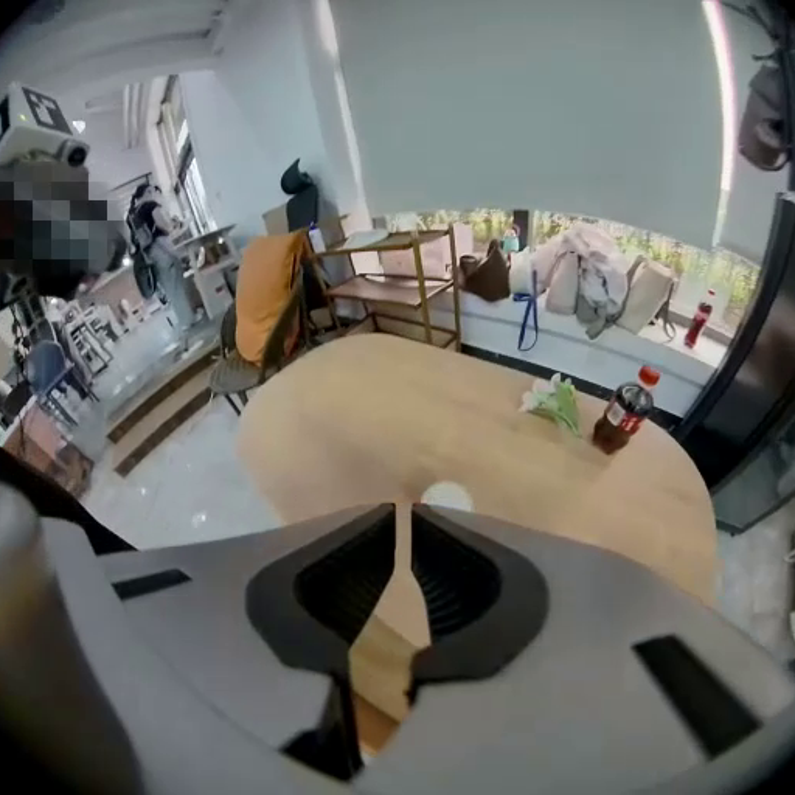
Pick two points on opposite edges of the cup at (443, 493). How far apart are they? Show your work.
Real span ~ 5.4 cm
Edges: (425, 491), (471, 498)
Span in the image = sqrt((471 - 425)**2 + (498 - 491)**2) = 47 px
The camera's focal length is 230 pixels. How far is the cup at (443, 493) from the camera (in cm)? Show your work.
Depth = focal length * real span / span in the image = 230 * 5.4 / 47 = 26.4 cm
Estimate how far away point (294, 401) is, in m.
0.525
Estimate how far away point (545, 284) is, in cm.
83.5
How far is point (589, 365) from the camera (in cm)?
85.4
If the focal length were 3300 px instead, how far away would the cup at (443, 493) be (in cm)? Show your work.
Depth = focal length * real span / span in the image = 3300 * 5.4 / 47 = 379.1 cm
